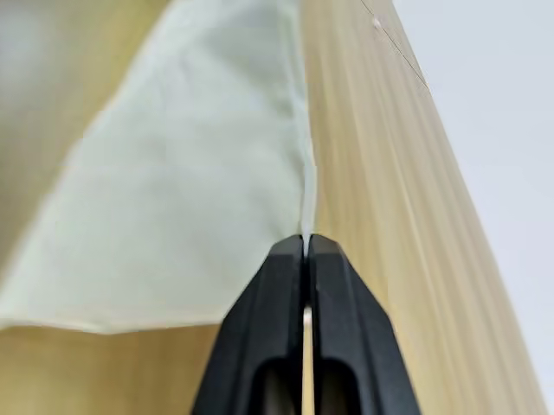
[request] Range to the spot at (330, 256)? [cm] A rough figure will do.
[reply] Estimated at 7 cm.
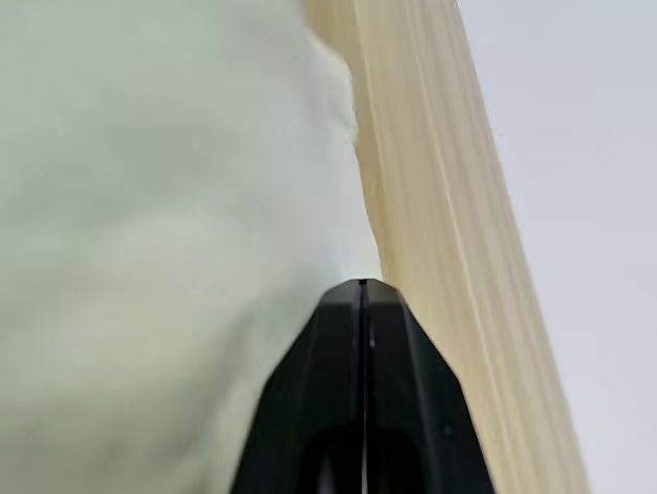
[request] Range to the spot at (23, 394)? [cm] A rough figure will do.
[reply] Estimated at 8 cm.
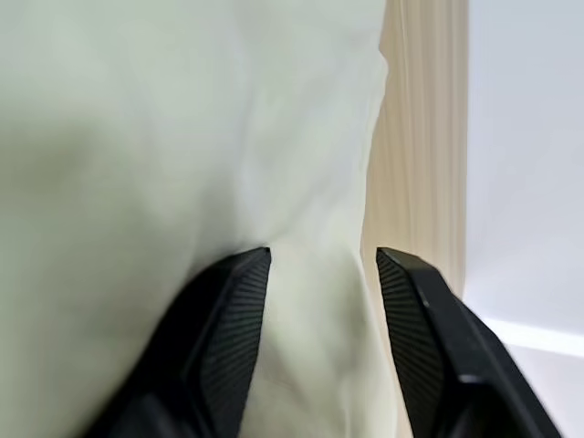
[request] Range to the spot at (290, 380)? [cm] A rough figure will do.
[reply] Estimated at 9 cm.
